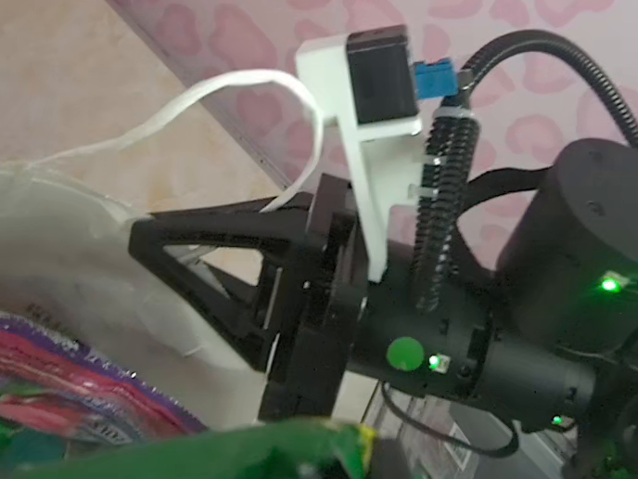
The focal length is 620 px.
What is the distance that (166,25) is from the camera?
0.734m

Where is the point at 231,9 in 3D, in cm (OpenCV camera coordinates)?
(-9.9, -24.4, 68.1)

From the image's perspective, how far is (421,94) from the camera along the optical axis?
24.1 cm

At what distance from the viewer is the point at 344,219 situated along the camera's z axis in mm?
278

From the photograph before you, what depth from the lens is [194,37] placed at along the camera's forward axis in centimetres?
72.8

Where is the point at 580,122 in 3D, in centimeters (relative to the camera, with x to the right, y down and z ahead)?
(25.6, -10.7, 58.4)

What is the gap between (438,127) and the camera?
0.795 feet

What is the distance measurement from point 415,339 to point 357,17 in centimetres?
43.8

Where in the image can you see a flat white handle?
(265, 77)

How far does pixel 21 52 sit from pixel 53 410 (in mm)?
405

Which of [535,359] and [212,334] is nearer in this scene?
[535,359]

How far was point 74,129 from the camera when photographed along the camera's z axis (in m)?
0.598

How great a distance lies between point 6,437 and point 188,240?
0.117 m

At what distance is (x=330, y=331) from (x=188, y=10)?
1.843 feet

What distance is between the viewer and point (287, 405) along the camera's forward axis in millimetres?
263

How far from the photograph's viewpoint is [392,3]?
23.37 inches
